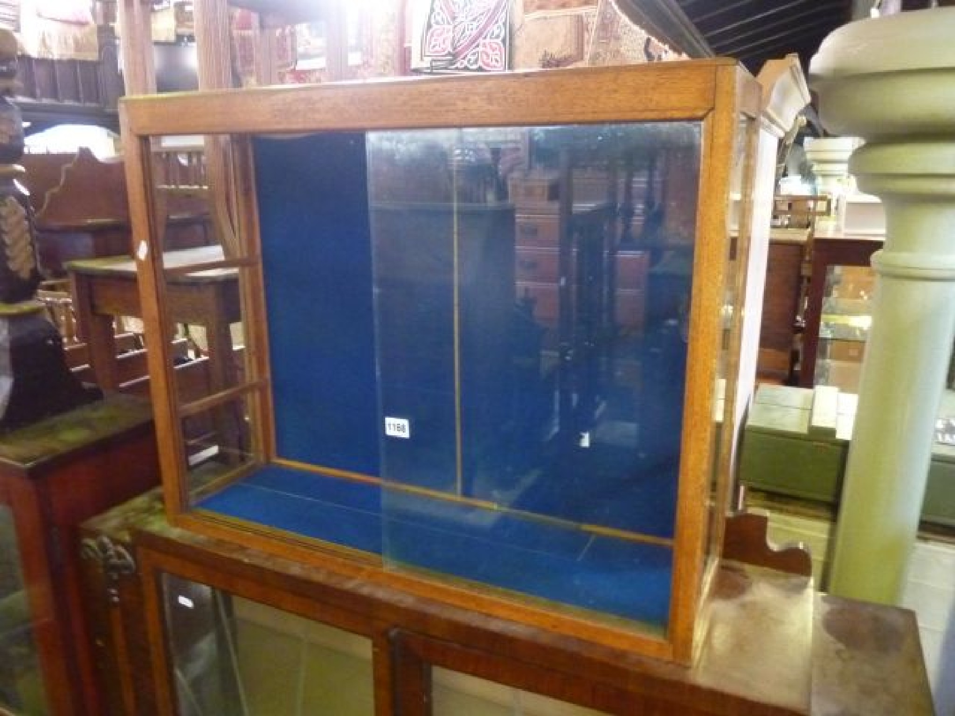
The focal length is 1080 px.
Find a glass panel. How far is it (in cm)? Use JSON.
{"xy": [536, 355], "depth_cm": 162.4}
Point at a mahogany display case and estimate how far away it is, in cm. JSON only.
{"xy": [451, 337], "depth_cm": 166.8}
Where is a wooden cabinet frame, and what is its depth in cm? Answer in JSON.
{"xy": [469, 108], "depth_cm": 131.2}
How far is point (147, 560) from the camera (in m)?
1.708
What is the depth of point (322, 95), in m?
1.397
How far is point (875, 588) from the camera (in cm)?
157.6
